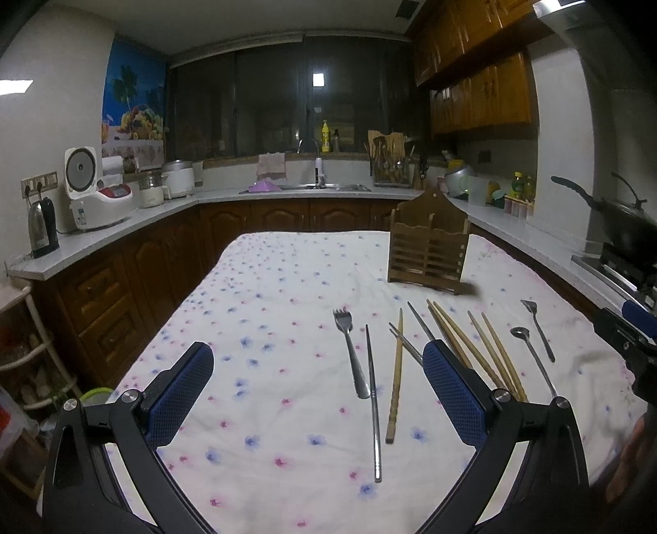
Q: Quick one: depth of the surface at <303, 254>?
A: approx. 0.62 m
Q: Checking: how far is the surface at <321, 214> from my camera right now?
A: approx. 1.45 m
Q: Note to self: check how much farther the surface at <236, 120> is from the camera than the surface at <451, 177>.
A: approx. 0.54 m
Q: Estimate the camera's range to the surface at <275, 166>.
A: approx. 1.84 m
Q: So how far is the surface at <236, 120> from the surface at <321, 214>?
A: approx. 1.30 m
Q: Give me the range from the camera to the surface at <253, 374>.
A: approx. 0.26 m
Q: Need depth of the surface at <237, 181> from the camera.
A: approx. 1.92 m
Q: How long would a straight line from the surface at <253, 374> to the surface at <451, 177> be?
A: approx. 1.55 m
